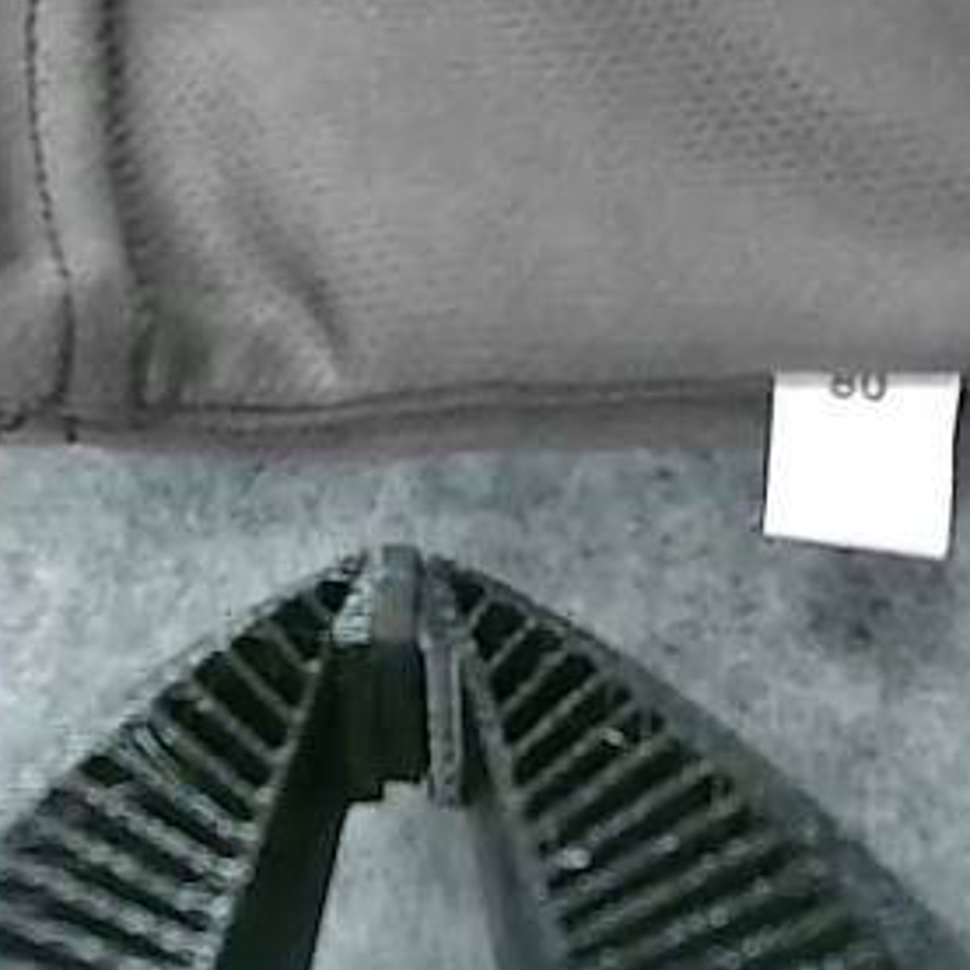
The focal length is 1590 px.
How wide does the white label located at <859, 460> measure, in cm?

~1.4 cm.

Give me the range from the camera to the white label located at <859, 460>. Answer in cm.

~12.4 cm.

